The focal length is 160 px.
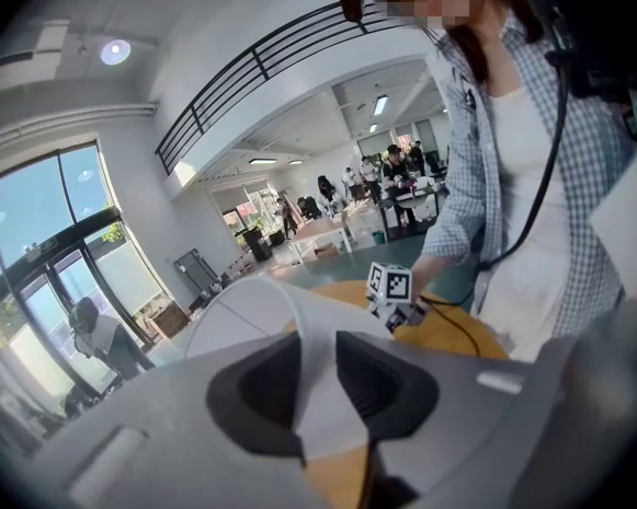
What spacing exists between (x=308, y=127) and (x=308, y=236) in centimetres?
266.5

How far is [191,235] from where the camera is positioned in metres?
3.122

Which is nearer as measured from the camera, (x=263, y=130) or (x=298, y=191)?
(x=263, y=130)

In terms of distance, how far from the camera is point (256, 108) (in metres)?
1.724

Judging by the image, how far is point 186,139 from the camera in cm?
219.0

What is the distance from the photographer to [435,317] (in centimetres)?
40.2

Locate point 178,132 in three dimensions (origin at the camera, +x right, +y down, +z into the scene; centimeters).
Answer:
(-266.4, -234.0, 211.4)

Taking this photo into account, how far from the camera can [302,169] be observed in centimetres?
591.1

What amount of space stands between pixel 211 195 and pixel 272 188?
2543mm

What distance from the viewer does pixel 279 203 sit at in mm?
4690

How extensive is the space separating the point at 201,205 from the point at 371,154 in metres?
5.722

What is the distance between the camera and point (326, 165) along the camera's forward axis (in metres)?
5.750

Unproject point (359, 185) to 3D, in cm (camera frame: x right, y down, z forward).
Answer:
(155.3, -262.5, 593.3)

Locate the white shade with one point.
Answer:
(246, 313)

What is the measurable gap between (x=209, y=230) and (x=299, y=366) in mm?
4487

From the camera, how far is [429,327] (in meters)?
0.386

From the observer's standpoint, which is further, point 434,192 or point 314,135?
point 314,135

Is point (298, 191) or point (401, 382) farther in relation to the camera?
point (298, 191)
